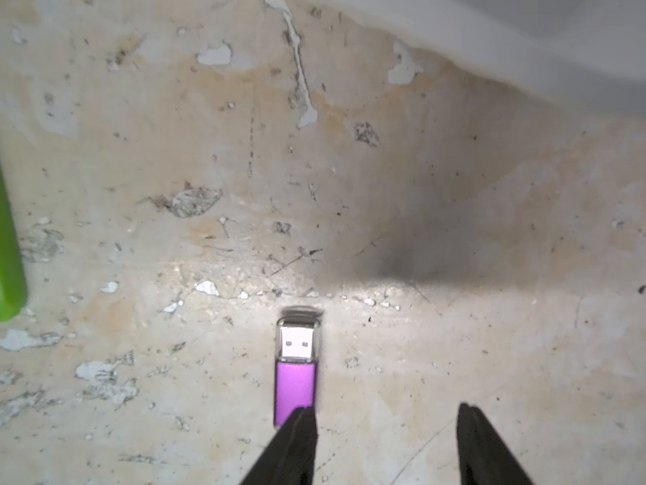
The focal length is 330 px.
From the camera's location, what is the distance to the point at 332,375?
0.471ft

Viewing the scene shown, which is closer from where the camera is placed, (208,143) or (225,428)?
(208,143)

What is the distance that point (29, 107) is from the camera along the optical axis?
11.7cm

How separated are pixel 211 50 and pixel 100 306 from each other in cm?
9.6

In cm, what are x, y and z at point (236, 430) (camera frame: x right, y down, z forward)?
(-3.7, 7.8, 15.6)

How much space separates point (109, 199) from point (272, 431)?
0.110 meters

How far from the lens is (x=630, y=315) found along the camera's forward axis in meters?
0.126

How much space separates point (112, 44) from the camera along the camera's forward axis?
11.0cm

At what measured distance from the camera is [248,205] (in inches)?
4.81

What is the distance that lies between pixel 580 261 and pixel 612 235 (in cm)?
1.5

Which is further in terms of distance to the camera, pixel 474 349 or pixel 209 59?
pixel 474 349

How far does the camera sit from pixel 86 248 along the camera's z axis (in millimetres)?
131

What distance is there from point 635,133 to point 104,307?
20.6 cm

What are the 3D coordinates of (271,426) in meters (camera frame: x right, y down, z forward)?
(-0.021, 0.077, 0.154)

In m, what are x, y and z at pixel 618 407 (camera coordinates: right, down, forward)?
(0.145, 0.076, 0.141)

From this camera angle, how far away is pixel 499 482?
0.062 meters

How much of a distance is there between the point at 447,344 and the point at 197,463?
4.94 inches

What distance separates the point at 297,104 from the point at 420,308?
0.281 ft

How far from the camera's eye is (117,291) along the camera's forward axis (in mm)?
136

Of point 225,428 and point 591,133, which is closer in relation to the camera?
point 591,133

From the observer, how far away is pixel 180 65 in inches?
4.32
